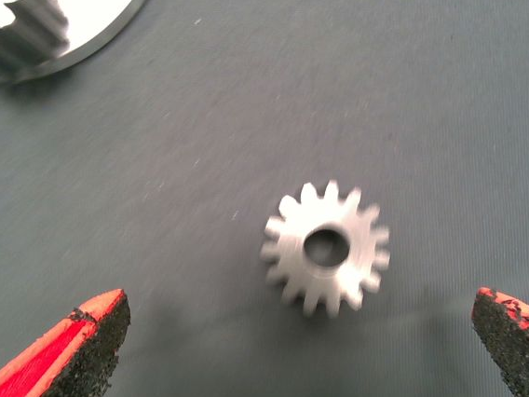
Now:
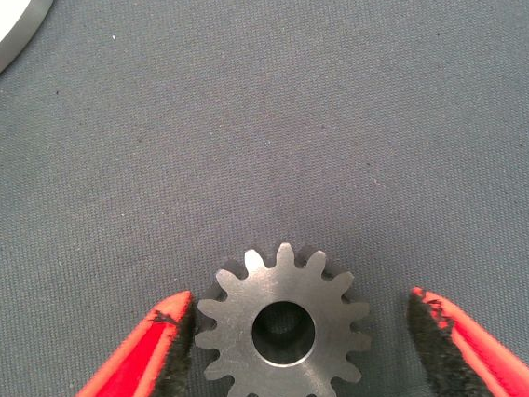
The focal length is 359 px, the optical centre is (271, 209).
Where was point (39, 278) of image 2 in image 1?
[128, 207]
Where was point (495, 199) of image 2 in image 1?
[486, 169]
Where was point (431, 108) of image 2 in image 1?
[442, 95]
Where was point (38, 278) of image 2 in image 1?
[127, 207]
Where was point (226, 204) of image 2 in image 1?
[279, 159]
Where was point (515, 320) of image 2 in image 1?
[494, 263]
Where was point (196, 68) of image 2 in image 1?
[262, 50]
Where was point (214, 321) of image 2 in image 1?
[275, 239]
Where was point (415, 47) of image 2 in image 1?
[433, 47]
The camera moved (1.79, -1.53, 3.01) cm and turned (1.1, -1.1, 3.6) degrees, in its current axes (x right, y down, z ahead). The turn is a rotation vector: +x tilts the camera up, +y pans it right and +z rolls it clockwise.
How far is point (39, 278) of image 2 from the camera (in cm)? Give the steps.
Same point in image 1: (128, 207)
Lens distortion: small
Without the rotation = (128, 207) rotated by (-1.1, 1.1, -3.6) degrees = (136, 223)
Shift in x = 136 - 39 = 97 px
Pixels from centre = 136 - 271 = -135 px
Depth = (focal length · move right - pixels from centre · move ahead) / shift = (359 · 1.79 - (-135) · 3.01) / 97 = (642.61 - (-406.35)) / 97 = 1048.96 / 97 = 10.8 cm
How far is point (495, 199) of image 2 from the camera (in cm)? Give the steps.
Same point in image 1: (486, 169)
Lens distortion: small
Without the rotation = (486, 169) rotated by (-1.1, 1.1, -3.6) degrees = (492, 162)
Shift in y = 162 - 199 = -37 px
Pixels from centre = 162 - 209 = -47 px
Depth = (focal length · move down - pixels from centre · move ahead) / shift = (359 · (-1.53) - (-47) · 3.01) / (-37) = (-549.27 - (-141.47)) / (-37) = -407.8 / (-37) = 11.0 cm
